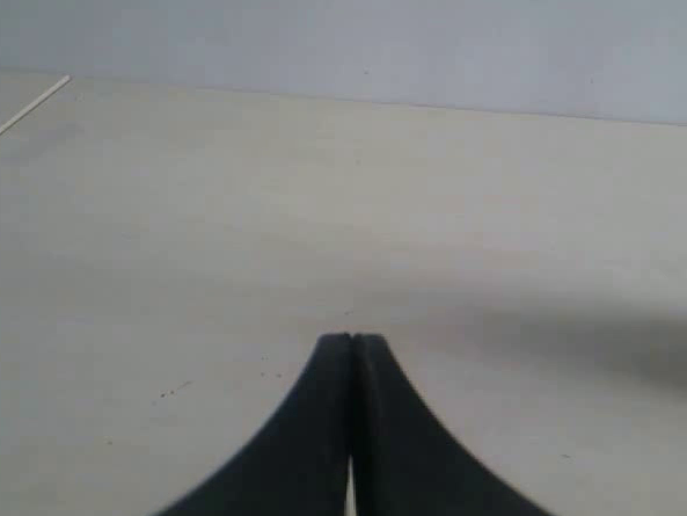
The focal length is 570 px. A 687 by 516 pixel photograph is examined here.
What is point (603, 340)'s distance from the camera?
1.244 ft

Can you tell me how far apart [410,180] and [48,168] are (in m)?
0.330

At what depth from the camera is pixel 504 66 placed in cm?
61.7

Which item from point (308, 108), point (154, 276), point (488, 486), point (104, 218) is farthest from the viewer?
point (308, 108)

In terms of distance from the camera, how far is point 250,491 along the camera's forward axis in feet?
0.218

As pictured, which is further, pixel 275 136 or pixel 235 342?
pixel 275 136

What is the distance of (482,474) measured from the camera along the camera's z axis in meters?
0.072

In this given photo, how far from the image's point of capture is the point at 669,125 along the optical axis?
2.121ft

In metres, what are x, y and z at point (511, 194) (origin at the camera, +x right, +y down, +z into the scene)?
(0.154, -0.058, 0.519)

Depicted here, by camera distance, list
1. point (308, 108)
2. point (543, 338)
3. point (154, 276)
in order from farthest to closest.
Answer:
point (308, 108) > point (154, 276) > point (543, 338)

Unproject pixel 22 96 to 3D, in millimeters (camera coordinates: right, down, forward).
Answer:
(-349, -175, 622)

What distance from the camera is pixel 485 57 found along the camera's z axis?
2.008 ft

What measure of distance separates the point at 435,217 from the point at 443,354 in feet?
0.505

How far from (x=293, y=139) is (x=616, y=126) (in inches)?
14.32

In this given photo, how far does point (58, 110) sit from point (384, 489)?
0.652 m

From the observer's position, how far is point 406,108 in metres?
0.659

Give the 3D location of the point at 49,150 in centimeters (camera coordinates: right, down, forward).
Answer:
(-27.9, -10.3, 54.4)

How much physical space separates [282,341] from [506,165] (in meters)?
0.314

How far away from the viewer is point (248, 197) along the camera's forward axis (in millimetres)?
497

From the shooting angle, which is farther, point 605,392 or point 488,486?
point 605,392

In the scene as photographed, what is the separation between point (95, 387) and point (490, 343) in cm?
24.1

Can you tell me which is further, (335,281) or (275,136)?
(275,136)

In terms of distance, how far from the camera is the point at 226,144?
0.570 meters
